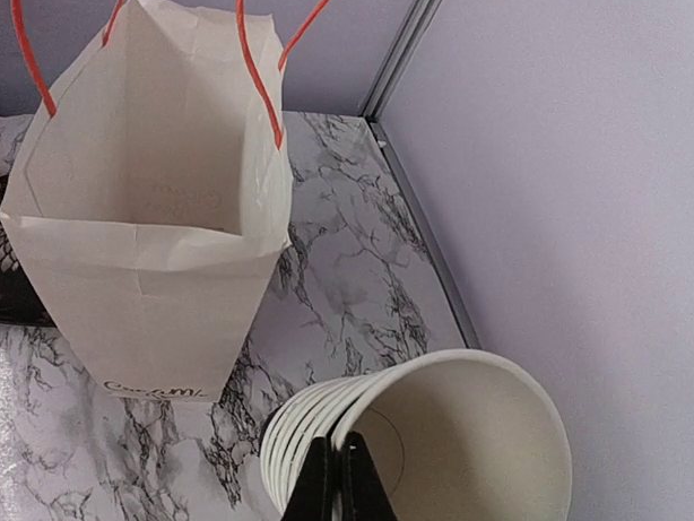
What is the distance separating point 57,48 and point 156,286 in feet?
1.798

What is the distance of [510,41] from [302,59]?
1.115 ft

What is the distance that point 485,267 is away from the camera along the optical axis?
0.498m

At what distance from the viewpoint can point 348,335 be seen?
0.436m

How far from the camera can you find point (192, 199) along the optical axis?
0.392m

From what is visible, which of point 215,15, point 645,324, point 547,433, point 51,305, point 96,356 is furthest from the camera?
point 645,324

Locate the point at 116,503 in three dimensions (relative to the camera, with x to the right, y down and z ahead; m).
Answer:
(-0.201, 0.217, 0.256)

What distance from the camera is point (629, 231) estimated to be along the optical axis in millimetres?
314

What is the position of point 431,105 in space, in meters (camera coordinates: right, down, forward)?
(0.135, -0.244, 0.575)

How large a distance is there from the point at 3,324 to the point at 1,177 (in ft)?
0.625

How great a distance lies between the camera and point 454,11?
500 mm

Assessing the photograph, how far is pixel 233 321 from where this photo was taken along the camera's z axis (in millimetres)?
187

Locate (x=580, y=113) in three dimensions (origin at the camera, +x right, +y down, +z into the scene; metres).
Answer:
(0.254, -0.157, 0.350)

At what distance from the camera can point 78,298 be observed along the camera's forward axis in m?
0.147

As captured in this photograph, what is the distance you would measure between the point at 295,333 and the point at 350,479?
0.348m

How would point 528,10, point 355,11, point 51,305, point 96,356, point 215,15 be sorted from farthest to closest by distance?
1. point 355,11
2. point 528,10
3. point 215,15
4. point 96,356
5. point 51,305

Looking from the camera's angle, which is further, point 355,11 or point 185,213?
point 355,11

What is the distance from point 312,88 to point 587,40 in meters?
0.467

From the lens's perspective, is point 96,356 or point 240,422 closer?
point 96,356

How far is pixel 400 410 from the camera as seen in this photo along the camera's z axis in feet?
0.521

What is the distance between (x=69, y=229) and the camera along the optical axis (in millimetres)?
110

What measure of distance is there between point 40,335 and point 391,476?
35.7cm

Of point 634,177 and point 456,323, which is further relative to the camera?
point 456,323
